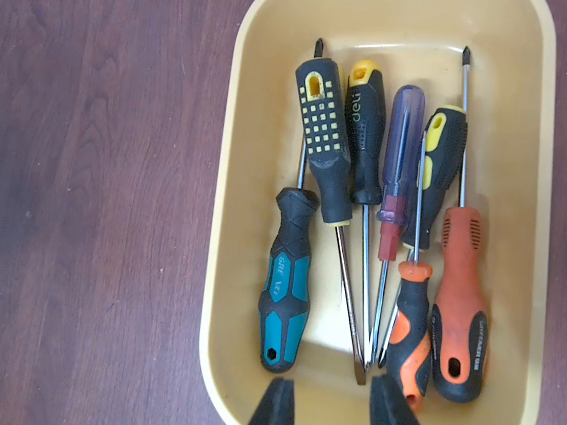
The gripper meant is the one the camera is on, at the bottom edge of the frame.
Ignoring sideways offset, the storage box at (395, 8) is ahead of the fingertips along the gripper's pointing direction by 18.1 centimetres.
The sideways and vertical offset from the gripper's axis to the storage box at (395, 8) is 3.4 centimetres right and 9.0 centimetres up.
